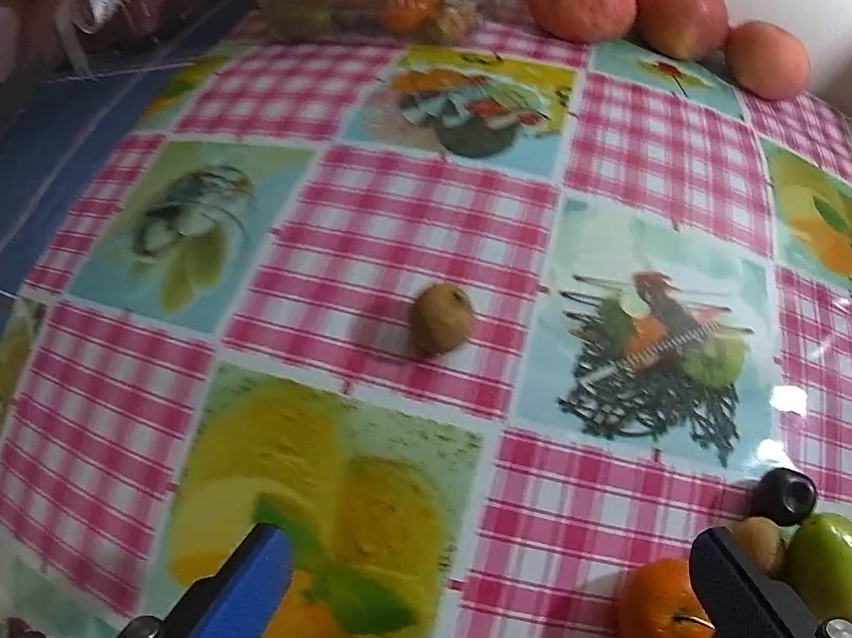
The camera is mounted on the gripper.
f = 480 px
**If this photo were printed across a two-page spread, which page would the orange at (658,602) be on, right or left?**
Right

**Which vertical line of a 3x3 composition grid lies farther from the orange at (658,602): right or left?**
Left

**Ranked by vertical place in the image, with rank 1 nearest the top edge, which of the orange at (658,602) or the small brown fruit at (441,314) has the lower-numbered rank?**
The small brown fruit

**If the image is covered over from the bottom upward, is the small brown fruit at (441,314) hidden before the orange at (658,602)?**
No

